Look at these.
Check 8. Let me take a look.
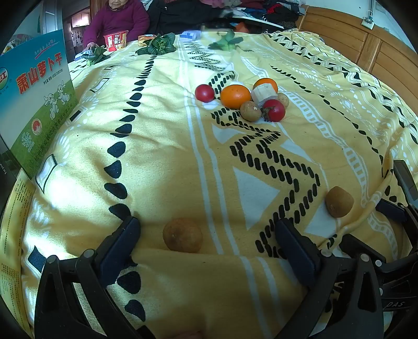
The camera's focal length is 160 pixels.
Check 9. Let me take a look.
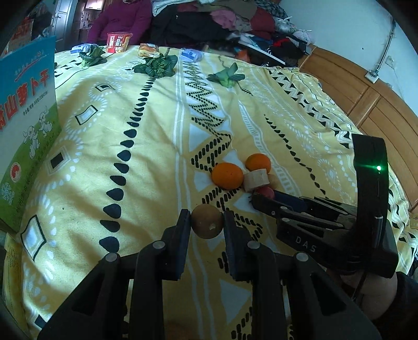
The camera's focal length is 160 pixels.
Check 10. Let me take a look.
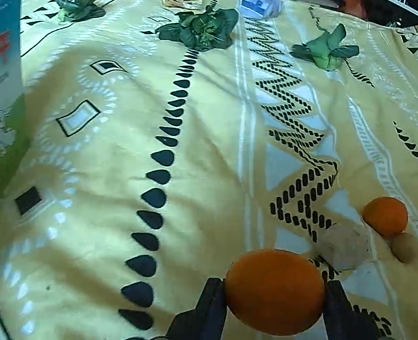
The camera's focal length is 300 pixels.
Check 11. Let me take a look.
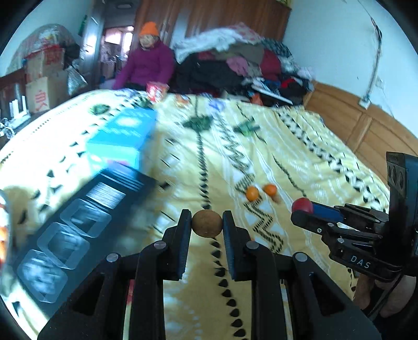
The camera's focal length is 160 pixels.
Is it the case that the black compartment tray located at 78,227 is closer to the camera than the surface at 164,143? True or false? True
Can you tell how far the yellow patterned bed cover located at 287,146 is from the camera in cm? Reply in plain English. 74.2 centimeters or so.
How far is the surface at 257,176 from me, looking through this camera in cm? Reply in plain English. Around 46.6 centimeters.
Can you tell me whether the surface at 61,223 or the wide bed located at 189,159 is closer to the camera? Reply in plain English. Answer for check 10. The surface at 61,223 is closer.
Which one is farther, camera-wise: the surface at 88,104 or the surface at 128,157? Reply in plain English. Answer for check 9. The more distant is the surface at 88,104.
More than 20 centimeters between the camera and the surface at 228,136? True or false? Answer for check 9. True
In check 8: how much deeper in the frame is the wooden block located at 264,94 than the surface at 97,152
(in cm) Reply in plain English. My estimate is 6.0 centimeters.
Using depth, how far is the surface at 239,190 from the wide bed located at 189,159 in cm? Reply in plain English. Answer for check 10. About 4.4 centimeters.
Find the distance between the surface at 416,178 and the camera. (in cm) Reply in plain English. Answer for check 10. About 27.8 centimeters.
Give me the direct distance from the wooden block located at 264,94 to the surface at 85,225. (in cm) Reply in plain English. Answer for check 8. 21.2 centimeters or so.
